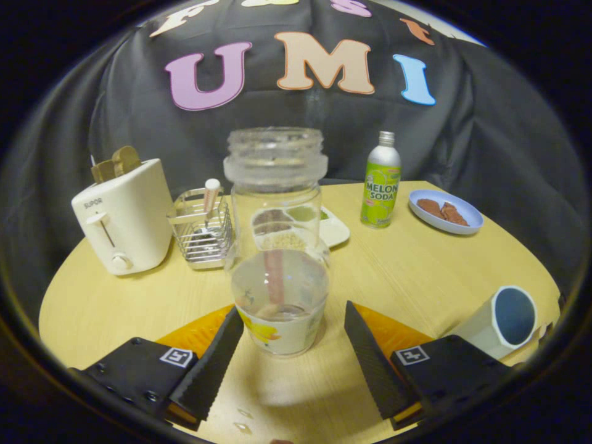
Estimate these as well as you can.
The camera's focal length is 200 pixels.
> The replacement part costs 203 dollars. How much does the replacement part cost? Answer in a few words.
203 dollars
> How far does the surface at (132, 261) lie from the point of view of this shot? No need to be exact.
Approximately 8 in
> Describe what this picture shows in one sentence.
A gripper's two jaws reach over a round wooden table holding a clear jar, a white toaster, a wire basket, a green drink bottle, plates and a cup, with a dark cloth and colourful letters behind.
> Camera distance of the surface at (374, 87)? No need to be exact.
Approximately 20 in
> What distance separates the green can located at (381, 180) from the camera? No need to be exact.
Approximately 12 in
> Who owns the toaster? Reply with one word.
Unknown
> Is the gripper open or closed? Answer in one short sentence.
The gripper is open.
